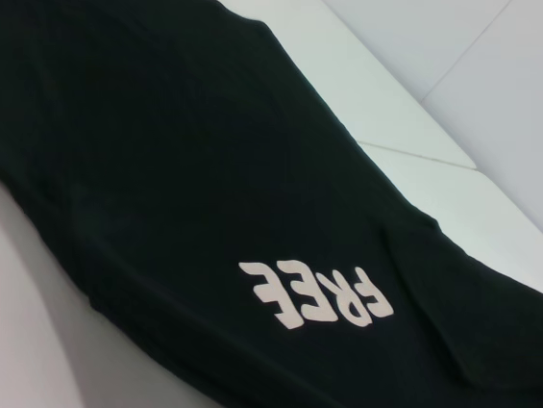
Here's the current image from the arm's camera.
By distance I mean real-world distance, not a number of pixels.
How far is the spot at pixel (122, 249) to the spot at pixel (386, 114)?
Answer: 678 mm
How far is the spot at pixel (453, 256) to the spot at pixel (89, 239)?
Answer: 409 mm
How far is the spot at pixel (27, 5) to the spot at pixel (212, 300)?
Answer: 293 mm
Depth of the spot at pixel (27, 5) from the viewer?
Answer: 469 mm
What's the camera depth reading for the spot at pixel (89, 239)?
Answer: 323 mm
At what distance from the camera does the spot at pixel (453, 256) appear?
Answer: 612 mm
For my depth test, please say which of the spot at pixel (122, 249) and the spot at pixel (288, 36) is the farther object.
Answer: the spot at pixel (288, 36)
